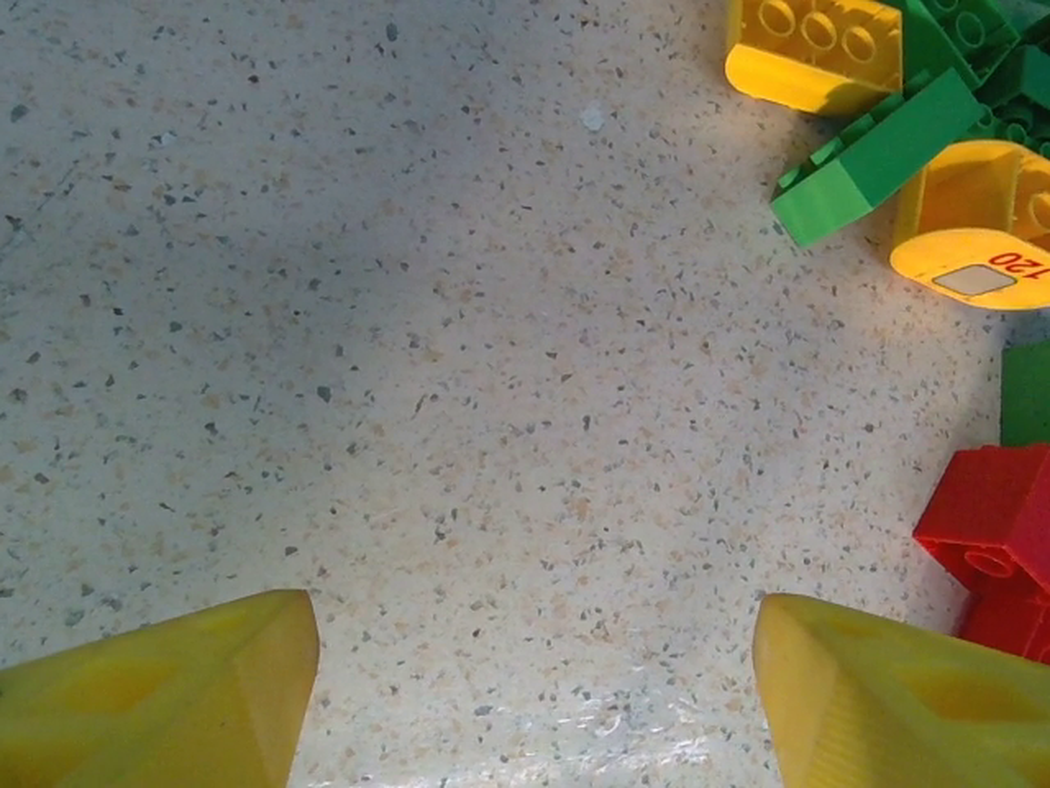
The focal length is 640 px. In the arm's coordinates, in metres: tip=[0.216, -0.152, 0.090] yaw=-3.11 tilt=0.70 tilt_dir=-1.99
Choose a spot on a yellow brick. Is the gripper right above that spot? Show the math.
Yellow brick: pixel (816, 50)
Where the gripper would land: (432, 564)
Error right in the picture ≈ 0.113 m
Error up in the picture ≈ 0.157 m
Picture right, in the arm's axes = (cos(yaw), sin(yaw)) = (cos(-3.11), sin(-3.11)) = (-1.000, -0.032)
Picture up, in the arm's axes = (-sin(yaw), cos(yaw)) = (0.032, -1.000)
Move = error right × picture right + error up × picture up = 0.113 × (-1.000, -0.032) + 0.157 × (0.032, -1.000) = (-0.108, -0.161) m
New position = tip + move = (0.216, -0.152) + (-0.108, -0.161) = (0.108, -0.313) m
Length of the move = √((-0.108)² + (-0.161)²) = 0.194 m
Lined up (within 0.02 m)? 0.194 ≥ 0.02, so no
